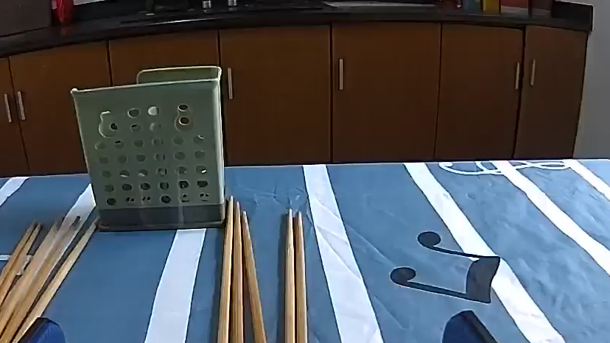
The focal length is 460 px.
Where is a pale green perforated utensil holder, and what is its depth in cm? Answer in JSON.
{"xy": [152, 138], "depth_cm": 40.3}
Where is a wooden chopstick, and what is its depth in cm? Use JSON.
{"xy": [250, 260], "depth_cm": 37.9}
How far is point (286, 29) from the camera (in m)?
1.479
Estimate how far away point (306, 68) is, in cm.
153.5
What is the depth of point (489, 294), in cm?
32.0
